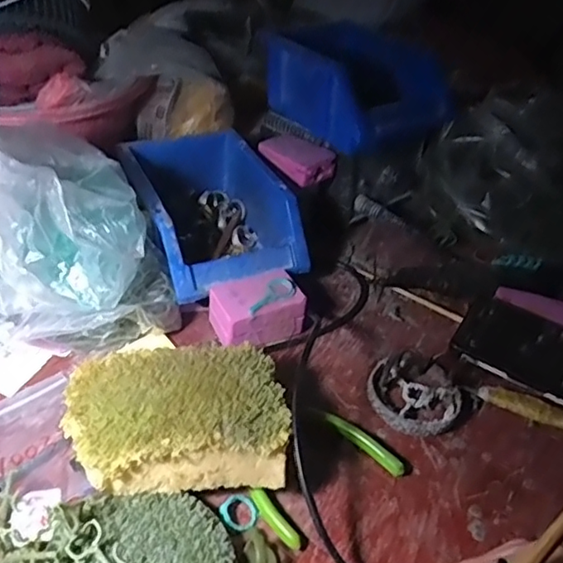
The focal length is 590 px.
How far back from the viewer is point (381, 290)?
1.785 ft

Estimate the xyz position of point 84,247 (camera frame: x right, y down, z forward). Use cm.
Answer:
(-13.6, -2.4, 41.1)

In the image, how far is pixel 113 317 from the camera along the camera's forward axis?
17.04 inches

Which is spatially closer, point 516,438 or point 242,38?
point 516,438

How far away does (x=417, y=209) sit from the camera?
64.5cm

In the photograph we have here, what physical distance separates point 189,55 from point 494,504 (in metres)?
0.530

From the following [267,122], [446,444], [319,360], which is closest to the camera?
[446,444]

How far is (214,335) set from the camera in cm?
48.1

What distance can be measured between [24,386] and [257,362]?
17.3cm

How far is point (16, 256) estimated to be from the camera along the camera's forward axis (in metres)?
0.395

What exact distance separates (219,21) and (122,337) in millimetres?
457

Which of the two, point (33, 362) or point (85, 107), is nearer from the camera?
point (33, 362)

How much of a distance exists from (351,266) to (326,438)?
21.0cm

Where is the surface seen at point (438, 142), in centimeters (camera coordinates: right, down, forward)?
(16.2, -14.3, 61.1)

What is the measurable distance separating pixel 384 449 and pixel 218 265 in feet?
0.647

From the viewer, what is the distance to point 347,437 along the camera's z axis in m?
0.415

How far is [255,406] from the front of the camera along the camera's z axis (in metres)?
0.364

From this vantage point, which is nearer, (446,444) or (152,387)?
(152,387)

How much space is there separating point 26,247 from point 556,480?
39.3 cm

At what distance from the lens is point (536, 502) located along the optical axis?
0.388m

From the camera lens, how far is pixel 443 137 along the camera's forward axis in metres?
0.615

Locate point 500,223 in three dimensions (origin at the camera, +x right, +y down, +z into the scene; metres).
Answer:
(0.203, -0.054, 0.548)

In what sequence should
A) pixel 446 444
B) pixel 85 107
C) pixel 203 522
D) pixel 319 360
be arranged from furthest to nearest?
pixel 85 107, pixel 319 360, pixel 446 444, pixel 203 522
